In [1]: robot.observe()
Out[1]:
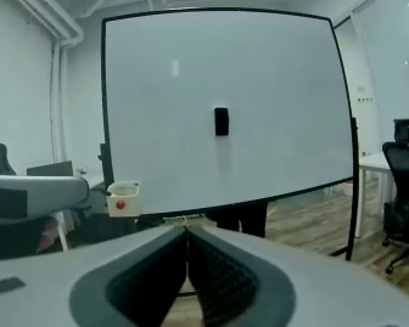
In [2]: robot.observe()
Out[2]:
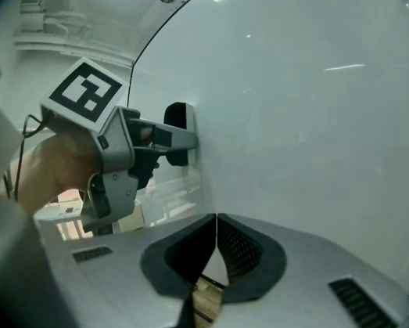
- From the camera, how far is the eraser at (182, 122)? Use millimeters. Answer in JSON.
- {"answer_mm": 190}
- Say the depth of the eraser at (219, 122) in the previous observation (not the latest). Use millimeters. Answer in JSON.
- {"answer_mm": 690}
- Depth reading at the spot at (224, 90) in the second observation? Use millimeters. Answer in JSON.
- {"answer_mm": 151}
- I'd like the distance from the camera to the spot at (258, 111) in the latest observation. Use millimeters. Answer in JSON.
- {"answer_mm": 124}
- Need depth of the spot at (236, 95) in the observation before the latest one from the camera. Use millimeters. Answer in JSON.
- {"answer_mm": 714}
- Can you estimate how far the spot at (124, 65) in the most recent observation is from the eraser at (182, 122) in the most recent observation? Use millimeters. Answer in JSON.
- {"answer_mm": 2310}
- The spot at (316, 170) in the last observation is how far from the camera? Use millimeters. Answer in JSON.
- {"answer_mm": 89}
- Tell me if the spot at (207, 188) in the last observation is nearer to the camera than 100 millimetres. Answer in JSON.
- {"answer": false}
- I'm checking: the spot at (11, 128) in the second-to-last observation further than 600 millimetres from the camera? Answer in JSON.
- {"answer": true}
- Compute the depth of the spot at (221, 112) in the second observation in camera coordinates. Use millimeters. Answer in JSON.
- {"answer_mm": 158}
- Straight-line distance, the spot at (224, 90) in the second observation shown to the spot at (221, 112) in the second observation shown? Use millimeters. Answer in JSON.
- {"answer_mm": 32}
